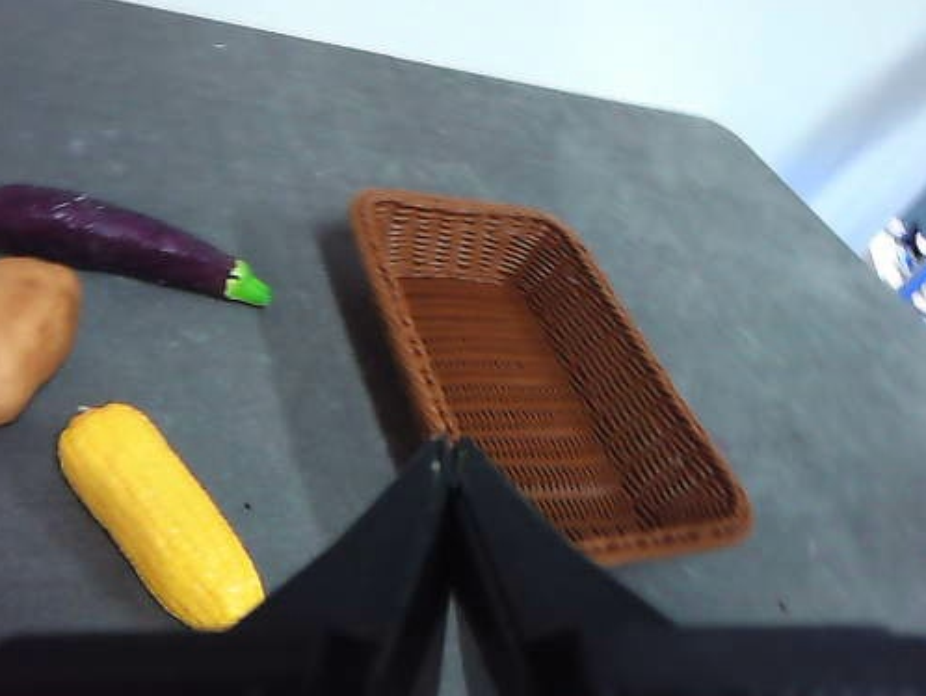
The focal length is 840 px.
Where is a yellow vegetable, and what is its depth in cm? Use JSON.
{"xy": [123, 469], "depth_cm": 37.3}
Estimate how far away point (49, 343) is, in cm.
40.4
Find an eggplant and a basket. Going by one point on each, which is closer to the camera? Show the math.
Eggplant: at (77, 229), depth ≈ 47.8 cm
Basket: at (523, 358), depth ≈ 60.6 cm
Depths: 47.8 < 60.6
Closer to the camera: eggplant
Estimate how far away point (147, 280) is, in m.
0.511
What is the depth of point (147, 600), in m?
0.375
